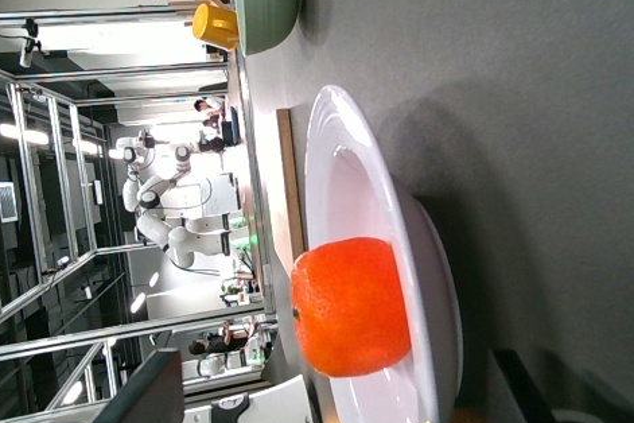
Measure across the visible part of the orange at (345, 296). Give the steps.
Real size ≈ 6.2 cm
Opposite edges: (335, 243), (361, 374)
Size in pixels = √((361 − 335)² + (374 − 243)²) = 134 px
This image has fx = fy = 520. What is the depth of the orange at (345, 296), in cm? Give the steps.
Depth = focal length × real size ÷ size in pixels = 520 × 6.2 ÷ 134 = 24.1 cm
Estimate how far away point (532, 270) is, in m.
0.157
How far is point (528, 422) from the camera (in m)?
0.113
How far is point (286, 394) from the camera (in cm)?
77.9
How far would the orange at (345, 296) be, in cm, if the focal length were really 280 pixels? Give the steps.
Depth = focal length × real size ÷ size in pixels = 280 × 6.2 ÷ 134 = 13.0 cm
